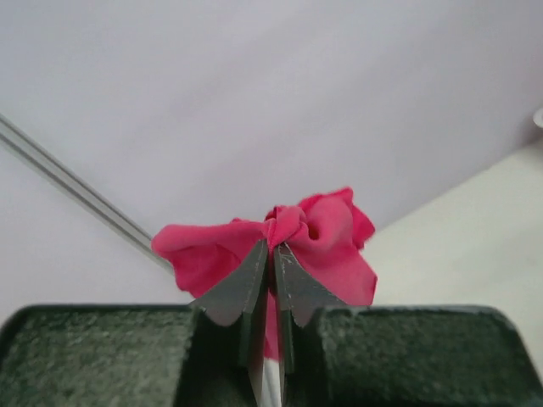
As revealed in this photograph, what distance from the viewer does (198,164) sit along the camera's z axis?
636mm

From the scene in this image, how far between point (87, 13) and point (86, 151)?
21.7cm

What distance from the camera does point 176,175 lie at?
639 millimetres

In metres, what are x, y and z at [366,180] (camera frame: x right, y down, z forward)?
(0.205, -0.064, 0.738)

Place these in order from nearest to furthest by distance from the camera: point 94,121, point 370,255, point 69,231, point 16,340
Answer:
point 16,340 → point 94,121 → point 69,231 → point 370,255

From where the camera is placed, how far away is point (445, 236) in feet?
2.399

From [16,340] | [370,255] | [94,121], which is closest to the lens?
[16,340]

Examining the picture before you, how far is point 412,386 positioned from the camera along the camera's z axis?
0.029 m

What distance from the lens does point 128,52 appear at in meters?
0.507

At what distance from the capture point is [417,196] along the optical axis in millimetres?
797

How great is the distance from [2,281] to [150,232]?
11.59 inches

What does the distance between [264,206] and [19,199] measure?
17.68 inches

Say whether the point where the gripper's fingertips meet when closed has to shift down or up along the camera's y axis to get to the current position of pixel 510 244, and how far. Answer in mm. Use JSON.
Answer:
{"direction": "down", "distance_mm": 53}

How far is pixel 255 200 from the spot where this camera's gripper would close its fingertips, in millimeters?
562

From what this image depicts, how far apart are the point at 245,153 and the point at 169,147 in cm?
14.1

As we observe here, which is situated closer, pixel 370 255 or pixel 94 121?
pixel 94 121

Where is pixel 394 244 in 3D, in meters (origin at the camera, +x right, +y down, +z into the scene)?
(0.288, 0.085, 0.788)

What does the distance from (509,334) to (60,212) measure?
70.2 centimetres

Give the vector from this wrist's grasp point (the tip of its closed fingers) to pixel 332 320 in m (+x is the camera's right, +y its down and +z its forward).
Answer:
(0.008, -0.006, -0.116)

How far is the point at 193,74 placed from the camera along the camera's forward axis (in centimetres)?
54.4

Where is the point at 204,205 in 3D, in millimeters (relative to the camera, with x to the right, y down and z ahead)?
(-142, -7, 691)

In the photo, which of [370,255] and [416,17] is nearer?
[416,17]

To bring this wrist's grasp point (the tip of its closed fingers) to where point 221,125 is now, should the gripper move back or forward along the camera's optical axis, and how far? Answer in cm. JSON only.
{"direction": "forward", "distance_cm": 45.2}

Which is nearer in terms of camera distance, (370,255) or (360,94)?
(360,94)

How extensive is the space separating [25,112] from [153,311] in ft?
2.116

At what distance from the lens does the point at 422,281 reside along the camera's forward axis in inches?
27.54

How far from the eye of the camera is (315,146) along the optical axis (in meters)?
0.665
